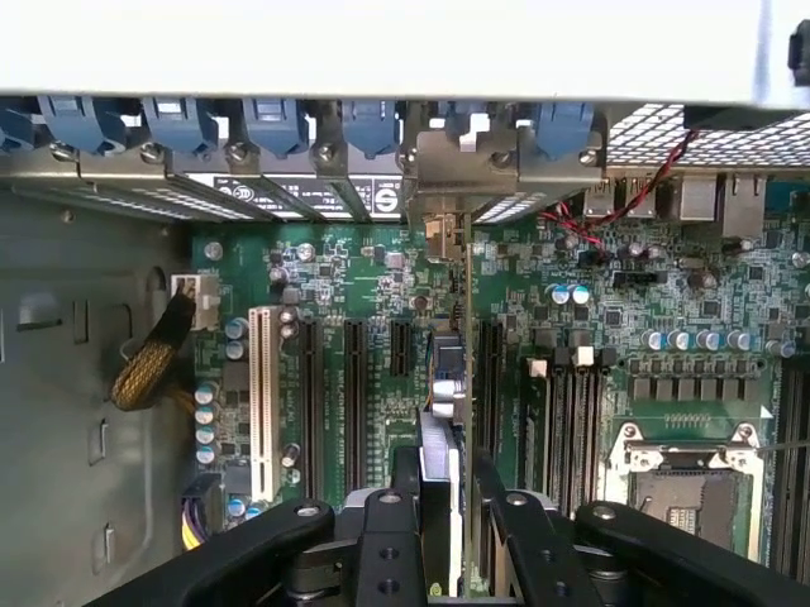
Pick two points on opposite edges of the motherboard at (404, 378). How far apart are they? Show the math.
Real size ≈ 27.3 cm
Edges: (198, 378), (781, 378)
Size in the image = 781 − 198 = 583 px
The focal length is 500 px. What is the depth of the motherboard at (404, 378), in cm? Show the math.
Distance from the camera = focal length × real size / size in the image = 500 × 27.3 / 583 = 23.4 cm
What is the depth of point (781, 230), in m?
0.227
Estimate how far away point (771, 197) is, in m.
0.216
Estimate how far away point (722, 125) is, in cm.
9.6
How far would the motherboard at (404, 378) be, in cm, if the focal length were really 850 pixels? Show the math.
Distance from the camera = focal length × real size / size in the image = 850 × 27.3 / 583 = 39.8 cm
